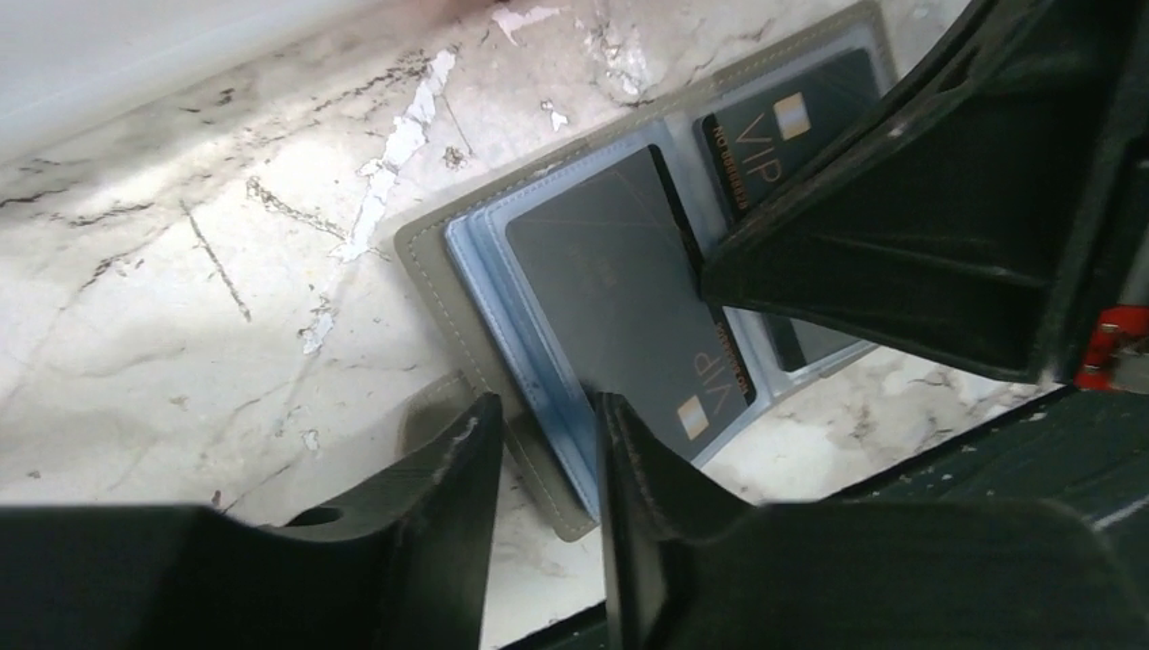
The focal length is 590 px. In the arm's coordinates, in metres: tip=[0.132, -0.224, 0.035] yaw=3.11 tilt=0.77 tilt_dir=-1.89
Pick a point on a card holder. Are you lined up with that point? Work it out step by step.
Card holder: at (668, 125)
Going straight down, the gripper lands at: (543, 397)
Error right in the picture ≈ 0.039 m
Error up in the picture ≈ 0.075 m
Picture right, in the arm's axes = (cos(yaw), sin(yaw)) = (cos(3.11), sin(3.11)) = (-1.000, 0.032)
Picture up, in the arm's axes = (-sin(yaw), cos(yaw)) = (-0.032, -1.000)
Move = error right * picture right + error up * picture up = 0.039 * (-1.000, 0.032) + 0.075 * (-0.032, -1.000) = (-0.041, -0.074) m
New position = tip + move = (0.132, -0.224) + (-0.041, -0.074) = (0.091, -0.298) m
Length of the move = sqrt((-0.041)^2 + (-0.074)^2) = 0.085 m
Lined up (within 0.02 m)? 0.085 >= 0.02, so no
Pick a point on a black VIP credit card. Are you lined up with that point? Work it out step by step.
Black VIP credit card: at (604, 247)
Going straight down, the gripper lands at: (543, 397)
Error right in the picture ≈ 0.017 m
Error up in the picture ≈ 0.041 m
Picture right, in the arm's axes = (cos(yaw), sin(yaw)) = (cos(3.11), sin(3.11)) = (-1.000, 0.032)
Picture up, in the arm's axes = (-sin(yaw), cos(yaw)) = (-0.032, -1.000)
Move = error right * picture right + error up * picture up = 0.017 * (-1.000, 0.032) + 0.041 * (-0.032, -1.000) = (-0.018, -0.040) m
New position = tip + move = (0.132, -0.224) + (-0.018, -0.040) = (0.114, -0.264) m
Length of the move = sqrt((-0.018)^2 + (-0.040)^2) = 0.044 m
Lined up (within 0.02 m)? 0.044 >= 0.02, so no
